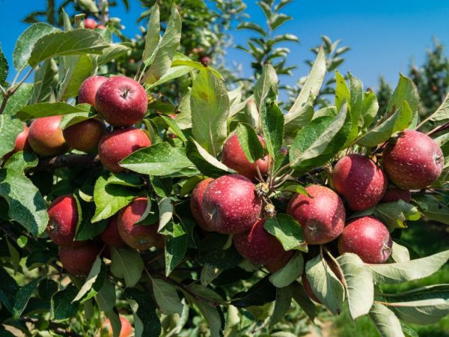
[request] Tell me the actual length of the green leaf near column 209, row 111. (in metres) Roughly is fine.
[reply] 0.11 meters
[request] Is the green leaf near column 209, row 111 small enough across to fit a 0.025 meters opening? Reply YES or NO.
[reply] NO
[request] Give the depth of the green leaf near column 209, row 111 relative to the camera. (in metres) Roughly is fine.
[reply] 0.80 meters
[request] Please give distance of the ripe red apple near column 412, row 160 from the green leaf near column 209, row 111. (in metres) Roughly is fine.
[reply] 0.25 meters
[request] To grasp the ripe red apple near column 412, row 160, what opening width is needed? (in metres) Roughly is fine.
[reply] 0.07 meters
